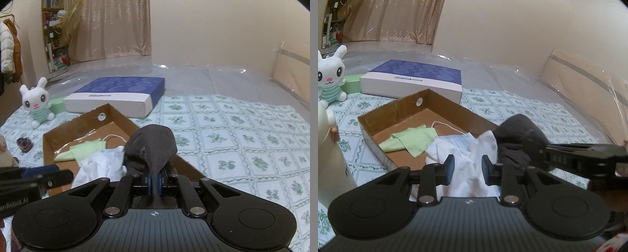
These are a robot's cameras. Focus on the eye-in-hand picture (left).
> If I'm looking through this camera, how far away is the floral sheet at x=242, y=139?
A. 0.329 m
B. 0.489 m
A
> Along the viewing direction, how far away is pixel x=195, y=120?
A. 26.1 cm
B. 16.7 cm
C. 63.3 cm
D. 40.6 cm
D
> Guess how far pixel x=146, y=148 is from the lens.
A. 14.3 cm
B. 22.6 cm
A
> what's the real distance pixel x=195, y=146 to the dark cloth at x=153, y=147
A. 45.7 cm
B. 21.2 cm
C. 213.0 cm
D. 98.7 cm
B
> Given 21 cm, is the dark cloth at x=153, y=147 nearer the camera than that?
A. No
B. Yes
B
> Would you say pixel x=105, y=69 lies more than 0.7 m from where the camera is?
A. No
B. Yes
B
